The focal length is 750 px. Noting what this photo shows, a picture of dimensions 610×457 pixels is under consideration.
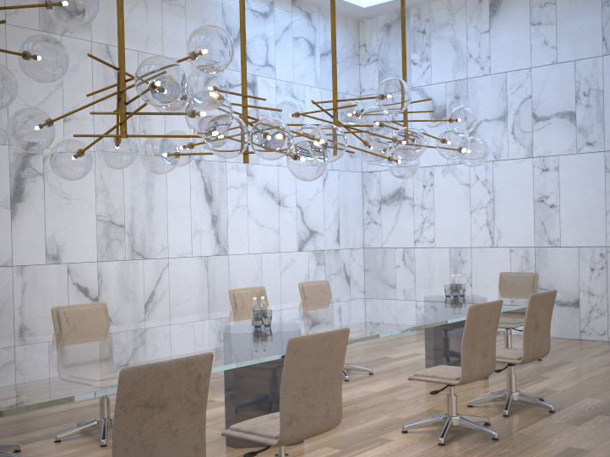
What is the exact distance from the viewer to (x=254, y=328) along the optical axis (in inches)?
216

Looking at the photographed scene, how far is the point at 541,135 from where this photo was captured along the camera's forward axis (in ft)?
33.7

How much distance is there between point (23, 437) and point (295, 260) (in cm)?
576

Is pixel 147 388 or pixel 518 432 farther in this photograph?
pixel 518 432

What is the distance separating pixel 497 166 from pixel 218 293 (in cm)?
436

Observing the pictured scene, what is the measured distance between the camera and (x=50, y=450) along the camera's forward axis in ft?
17.8

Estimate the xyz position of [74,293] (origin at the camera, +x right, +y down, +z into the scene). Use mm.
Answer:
(-2545, 722, 8390)

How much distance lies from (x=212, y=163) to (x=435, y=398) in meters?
4.68

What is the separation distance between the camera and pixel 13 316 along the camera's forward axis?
786 cm

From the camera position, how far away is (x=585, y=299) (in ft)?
32.4

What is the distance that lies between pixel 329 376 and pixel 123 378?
1.36 metres

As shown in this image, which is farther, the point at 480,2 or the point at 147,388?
the point at 480,2

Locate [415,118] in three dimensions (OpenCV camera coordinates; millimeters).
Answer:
(1720, -1711, 11648)

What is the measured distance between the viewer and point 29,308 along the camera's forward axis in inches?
315

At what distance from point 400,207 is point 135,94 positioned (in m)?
4.68

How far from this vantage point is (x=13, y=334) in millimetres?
7864

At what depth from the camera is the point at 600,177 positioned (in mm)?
9731

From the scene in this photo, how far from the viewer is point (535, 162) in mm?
10334

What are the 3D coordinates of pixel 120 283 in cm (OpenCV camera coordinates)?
(-215, 64, 884)

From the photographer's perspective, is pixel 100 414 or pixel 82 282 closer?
pixel 100 414

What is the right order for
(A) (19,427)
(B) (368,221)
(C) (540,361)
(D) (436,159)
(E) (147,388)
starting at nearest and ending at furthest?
1. (E) (147,388)
2. (A) (19,427)
3. (C) (540,361)
4. (D) (436,159)
5. (B) (368,221)

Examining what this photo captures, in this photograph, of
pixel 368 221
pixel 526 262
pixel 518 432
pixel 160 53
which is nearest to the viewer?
pixel 518 432

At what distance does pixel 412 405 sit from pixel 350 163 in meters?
6.24
